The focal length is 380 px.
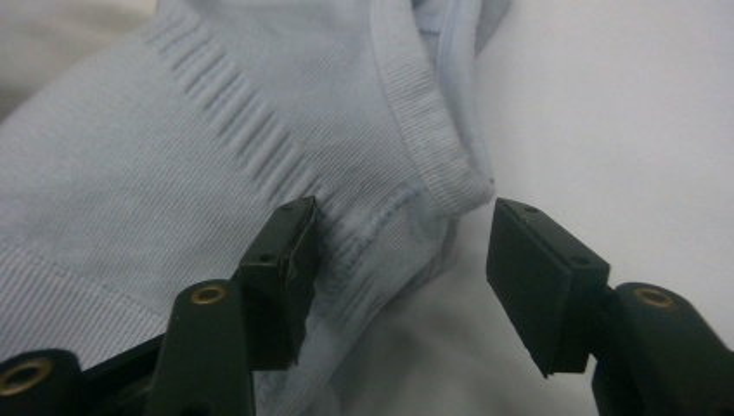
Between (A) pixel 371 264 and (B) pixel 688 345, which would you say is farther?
(A) pixel 371 264

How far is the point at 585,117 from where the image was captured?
18.0 centimetres

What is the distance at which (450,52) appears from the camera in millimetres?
156

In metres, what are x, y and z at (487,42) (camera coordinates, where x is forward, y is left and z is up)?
(0.211, -0.068, 0.093)

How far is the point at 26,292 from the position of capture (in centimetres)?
9.9

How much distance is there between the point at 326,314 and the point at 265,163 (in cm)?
5.0

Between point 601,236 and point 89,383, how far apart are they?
0.165 m

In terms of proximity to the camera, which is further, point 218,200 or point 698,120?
point 698,120

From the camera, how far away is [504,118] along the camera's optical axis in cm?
18.3

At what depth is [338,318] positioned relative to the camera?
109 mm

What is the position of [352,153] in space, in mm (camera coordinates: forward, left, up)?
(125, 5, 18)

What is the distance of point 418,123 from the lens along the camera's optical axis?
0.125 m

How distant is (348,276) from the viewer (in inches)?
4.78

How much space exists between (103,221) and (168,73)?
4.8 cm

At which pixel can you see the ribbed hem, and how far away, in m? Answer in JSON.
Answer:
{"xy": [433, 148], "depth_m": 0.123}

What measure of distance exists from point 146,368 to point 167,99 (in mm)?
83

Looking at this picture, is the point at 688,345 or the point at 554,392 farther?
the point at 554,392

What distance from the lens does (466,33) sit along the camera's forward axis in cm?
15.8
